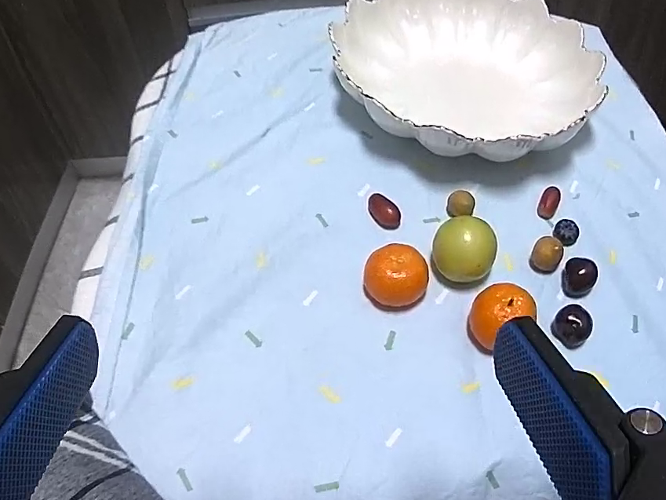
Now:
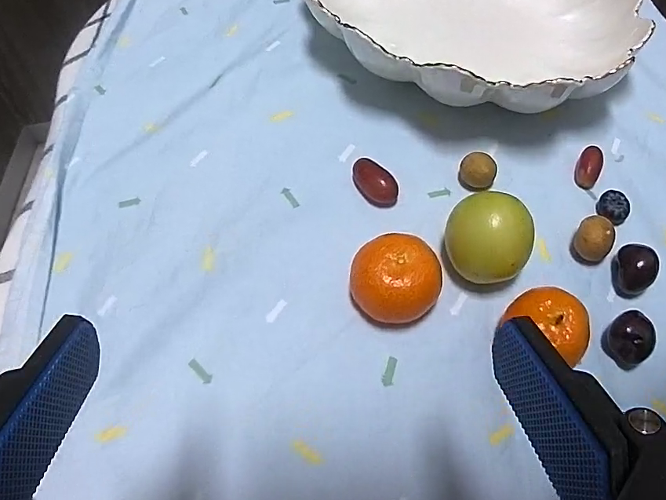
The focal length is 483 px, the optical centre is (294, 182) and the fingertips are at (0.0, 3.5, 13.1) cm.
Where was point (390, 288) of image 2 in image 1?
[391, 278]
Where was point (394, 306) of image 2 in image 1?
[394, 293]
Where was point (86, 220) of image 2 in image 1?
[165, 232]
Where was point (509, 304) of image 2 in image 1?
[476, 295]
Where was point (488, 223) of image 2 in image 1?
[462, 238]
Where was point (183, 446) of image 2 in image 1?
[237, 391]
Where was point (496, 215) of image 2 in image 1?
[468, 232]
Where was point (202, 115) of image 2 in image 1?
[255, 158]
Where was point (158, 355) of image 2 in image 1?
[222, 327]
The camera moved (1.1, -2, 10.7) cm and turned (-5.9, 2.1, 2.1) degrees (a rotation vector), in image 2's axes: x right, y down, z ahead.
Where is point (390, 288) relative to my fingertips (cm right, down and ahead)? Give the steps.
Same point in image 1: (391, 278)
Lens distortion: small
Without the rotation = (391, 278) rotated by (5.9, -2.1, -2.1) degrees = (374, 223)
Parallax in y = 223 − 288 = -65 px
Pixels from centre = 223 − 182 = 41 px
Depth = (focal length × move down − pixels from centre × move ahead) ÷ parallax = (483 × (-2) − 41 × 10.7) ÷ (-65) = (-966 − 438.7) ÷ (-65) = -1404.7 ÷ (-65) = 21.6 cm
Right of the camera ≈ 4.4 cm
Down from the camera ≈ 4.9 cm
From the fingertips = (right, down, depth) − fingertips = (4.4, 4.9, 21.6) − (0.0, 3.5, 13.1) = (4.4, 1.4, 8.5) cm
Would closing now pinch that exact spot? no
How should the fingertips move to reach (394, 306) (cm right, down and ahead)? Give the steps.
Same point in image 1: (394, 293)
Lens distortion: small
Without the rotation = (394, 293) rotated by (5.9, -2.1, -2.1) degrees = (377, 238)
Parallax in y = 238 − 306 = -68 px
Pixels from centre = 238 − 182 = 56 px
Depth = (focal length × move down − pixels from centre × move ahead) ÷ parallax = (483 × (-2) − 56 × 10.7) ÷ (-68) = (-966 − 599.2) ÷ (-68) = -1565.2 ÷ (-68) = 23.0 cm
Right of the camera ≈ 4.9 cm
Down from the camera ≈ 6.1 cm
From the fingertips = (right, down, depth) − fingertips = (4.9, 6.1, 23.0) − (0.0, 3.5, 13.1) = (4.9, 2.6, 9.9) cm
Would closing now pinch that exact spot? no
